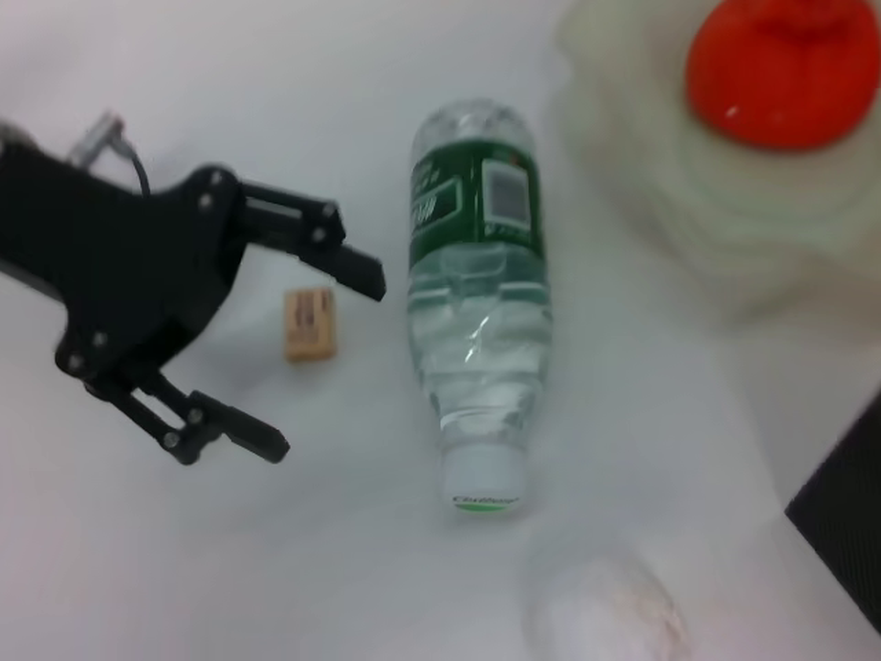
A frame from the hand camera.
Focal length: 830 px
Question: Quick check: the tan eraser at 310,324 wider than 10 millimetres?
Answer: Yes

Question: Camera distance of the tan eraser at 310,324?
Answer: About 38.2 centimetres.

